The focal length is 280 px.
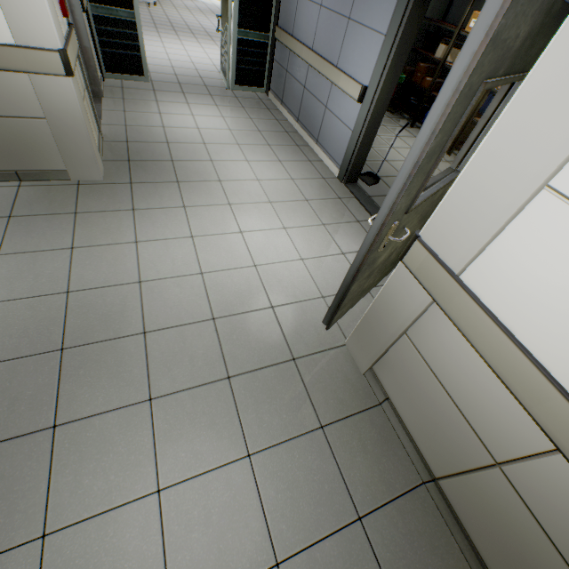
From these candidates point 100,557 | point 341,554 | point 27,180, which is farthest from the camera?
point 27,180

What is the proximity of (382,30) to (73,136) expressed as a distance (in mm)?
3378

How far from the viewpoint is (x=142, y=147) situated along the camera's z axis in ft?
12.3

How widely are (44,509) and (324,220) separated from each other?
3.24 metres

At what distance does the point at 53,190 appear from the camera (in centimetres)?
289

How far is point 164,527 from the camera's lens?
4.70 ft

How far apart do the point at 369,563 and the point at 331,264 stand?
221cm

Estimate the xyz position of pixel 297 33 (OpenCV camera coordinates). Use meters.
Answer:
(0.21, -4.07, 4.61)

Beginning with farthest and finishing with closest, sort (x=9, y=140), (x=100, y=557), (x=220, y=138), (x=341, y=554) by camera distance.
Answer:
(x=220, y=138) > (x=9, y=140) > (x=341, y=554) > (x=100, y=557)

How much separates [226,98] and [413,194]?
533cm

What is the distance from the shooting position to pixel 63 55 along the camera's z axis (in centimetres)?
231

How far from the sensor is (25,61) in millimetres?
2260

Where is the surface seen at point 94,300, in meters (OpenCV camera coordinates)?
(-1.46, 0.12, 2.18)

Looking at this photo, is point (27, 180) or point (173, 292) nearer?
point (173, 292)

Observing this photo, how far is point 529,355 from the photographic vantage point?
1096mm

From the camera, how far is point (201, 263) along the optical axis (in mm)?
2623

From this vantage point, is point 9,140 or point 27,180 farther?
point 27,180

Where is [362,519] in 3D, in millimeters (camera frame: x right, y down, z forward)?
(438, 1324, 1602)

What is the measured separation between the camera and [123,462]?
1.57 m

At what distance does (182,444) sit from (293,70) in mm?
5694

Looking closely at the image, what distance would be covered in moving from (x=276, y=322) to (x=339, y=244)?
131cm

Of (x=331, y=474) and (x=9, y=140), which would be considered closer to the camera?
(x=331, y=474)

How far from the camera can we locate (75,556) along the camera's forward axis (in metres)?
1.31
